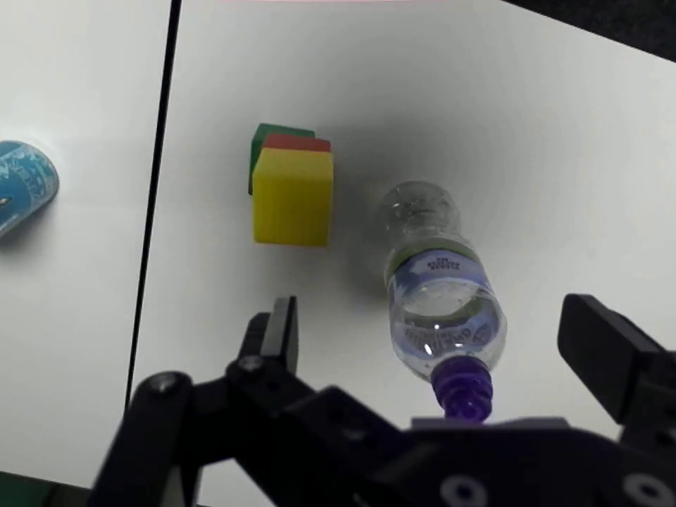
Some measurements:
* **point x=17, y=63 vs point x=647, y=267 farther:** point x=647, y=267
* **point x=141, y=223 to point x=17, y=63 dist (cm):** 16.9
* **camera depth of point x=510, y=169 (cm):** 44.7
